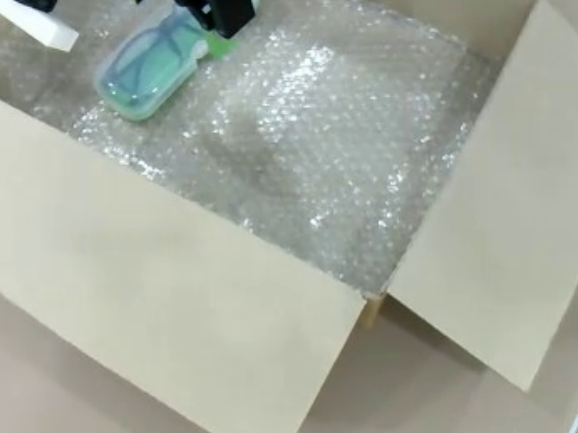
- Estimate the distance from the camera to pixel (418, 212). Use meters.
= 0.441
- please estimate depth for pixel (230, 279)
Use meters.
= 0.355
- Tell me which of pixel (572, 78) and pixel (139, 128) sits nearer to the lens.
= pixel (572, 78)
- How far back from the lens is pixel (34, 61), in meters?
= 0.473
